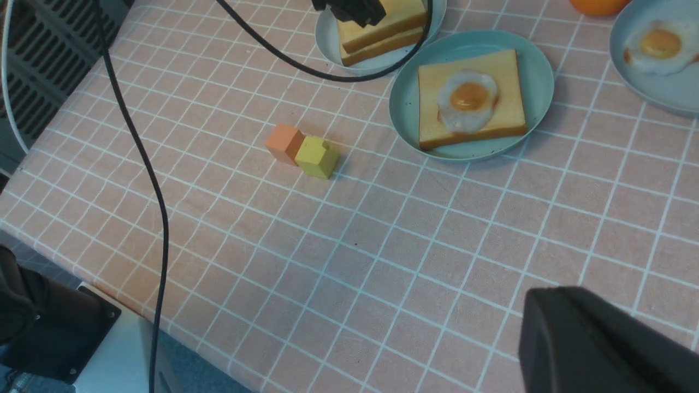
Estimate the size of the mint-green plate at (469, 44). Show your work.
Actual span ≈ 19.0 cm
Edge pixels: (390, 95), (552, 95)
Span in the image = 552 - 390 = 162 px
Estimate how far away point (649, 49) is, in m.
0.550
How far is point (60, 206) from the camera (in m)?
0.743
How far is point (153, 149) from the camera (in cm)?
74.2
